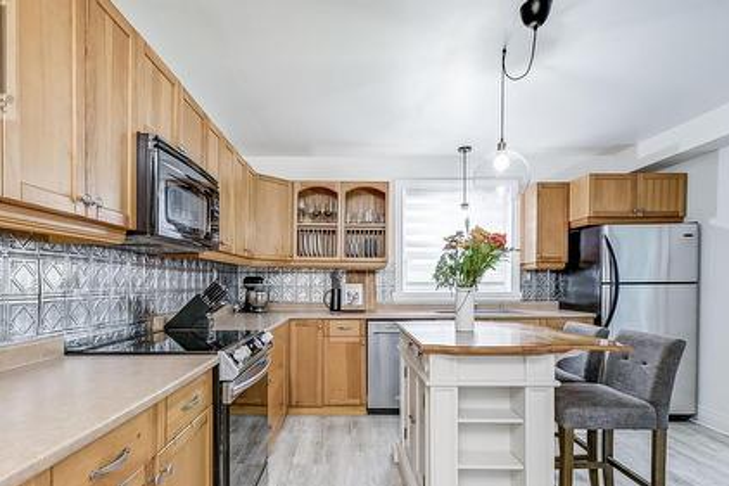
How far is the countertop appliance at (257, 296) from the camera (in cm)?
437.9
